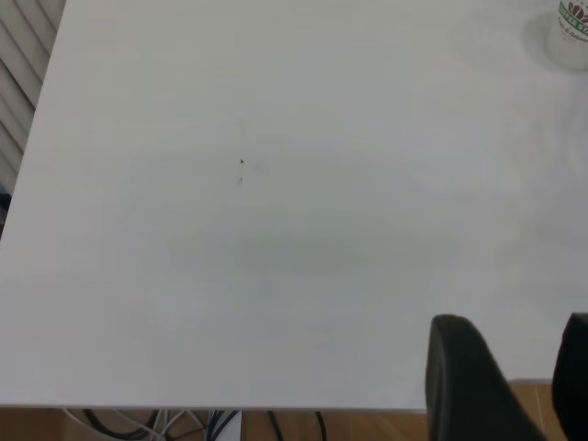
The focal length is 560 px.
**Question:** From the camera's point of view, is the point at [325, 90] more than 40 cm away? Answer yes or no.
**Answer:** yes

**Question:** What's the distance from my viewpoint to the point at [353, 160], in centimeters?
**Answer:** It's 57.5 cm away.

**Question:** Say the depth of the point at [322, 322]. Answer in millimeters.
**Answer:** 500 mm from the camera.

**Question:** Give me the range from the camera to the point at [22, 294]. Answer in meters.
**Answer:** Maybe 0.519 m.

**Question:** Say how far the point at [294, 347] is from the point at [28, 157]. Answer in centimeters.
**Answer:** Just about 34.0 cm.

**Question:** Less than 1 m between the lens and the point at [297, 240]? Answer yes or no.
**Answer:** yes

